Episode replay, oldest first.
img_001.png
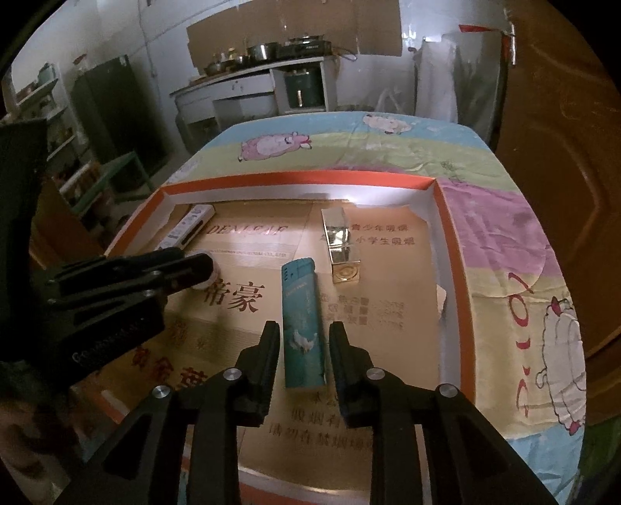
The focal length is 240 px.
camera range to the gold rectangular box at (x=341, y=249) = 6.0 in
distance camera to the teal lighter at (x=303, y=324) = 5.2 in
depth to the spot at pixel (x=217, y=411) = 2.3 in
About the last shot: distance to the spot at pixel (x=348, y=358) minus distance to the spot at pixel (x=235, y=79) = -43.0 in
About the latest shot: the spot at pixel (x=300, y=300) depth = 5.5 in
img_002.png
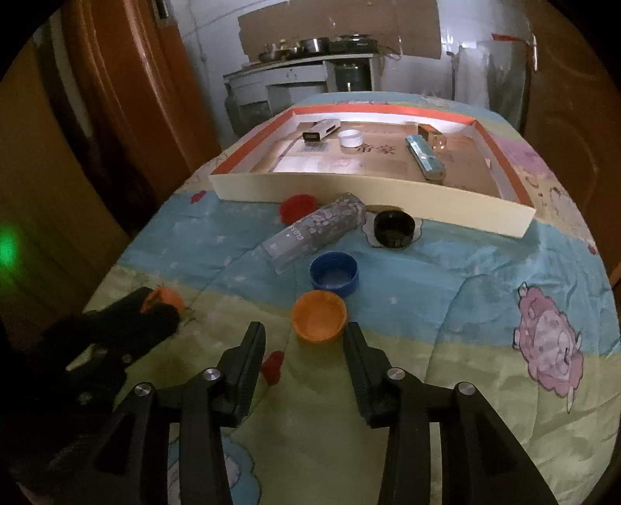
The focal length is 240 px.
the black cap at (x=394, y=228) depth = 6.4 in
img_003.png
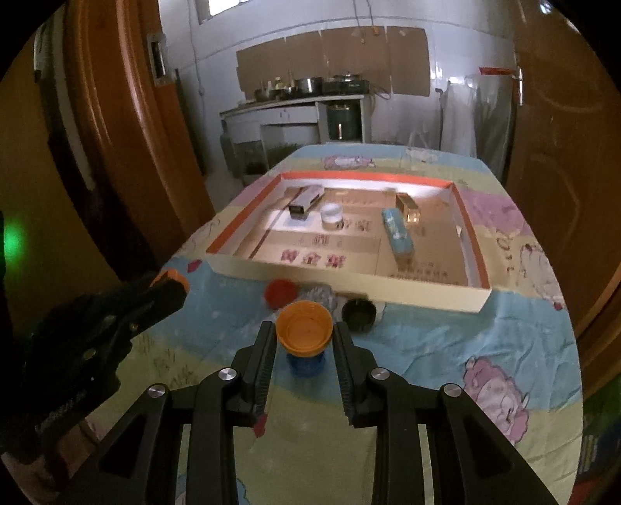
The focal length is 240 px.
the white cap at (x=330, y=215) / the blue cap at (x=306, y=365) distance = 7.9 in
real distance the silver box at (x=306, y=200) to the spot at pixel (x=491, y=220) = 11.6 in
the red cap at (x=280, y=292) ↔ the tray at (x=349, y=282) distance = 2.7 in
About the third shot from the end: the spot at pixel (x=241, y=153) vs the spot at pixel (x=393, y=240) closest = The spot at pixel (x=393, y=240)
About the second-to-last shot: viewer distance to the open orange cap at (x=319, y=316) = 5.1 in
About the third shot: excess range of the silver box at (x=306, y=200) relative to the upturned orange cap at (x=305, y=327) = 8.8 in
